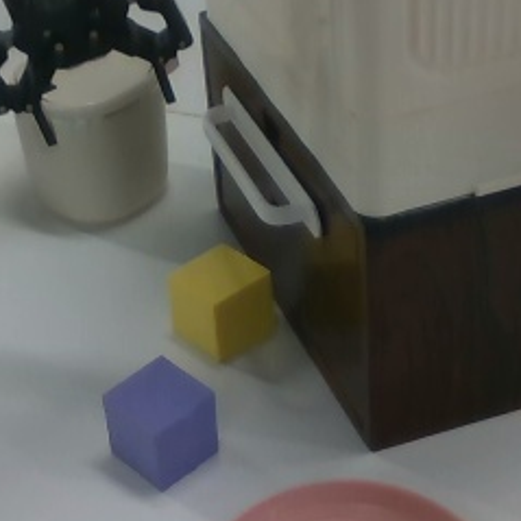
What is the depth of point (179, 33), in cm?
91.6
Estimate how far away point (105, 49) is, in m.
0.915
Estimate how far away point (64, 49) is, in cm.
89.8
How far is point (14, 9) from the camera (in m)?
0.866
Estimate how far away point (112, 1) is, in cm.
89.0
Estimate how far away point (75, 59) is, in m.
0.917
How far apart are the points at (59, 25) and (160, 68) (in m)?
0.102
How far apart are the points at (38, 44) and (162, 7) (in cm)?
8.8
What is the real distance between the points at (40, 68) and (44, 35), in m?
0.024
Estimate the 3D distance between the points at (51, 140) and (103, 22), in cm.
10.7
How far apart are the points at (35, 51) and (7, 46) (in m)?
0.020
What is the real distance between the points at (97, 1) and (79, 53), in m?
0.058
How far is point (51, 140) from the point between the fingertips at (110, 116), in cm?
4.7
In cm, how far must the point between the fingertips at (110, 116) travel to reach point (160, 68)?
5.9
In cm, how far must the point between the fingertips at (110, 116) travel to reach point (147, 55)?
6.7
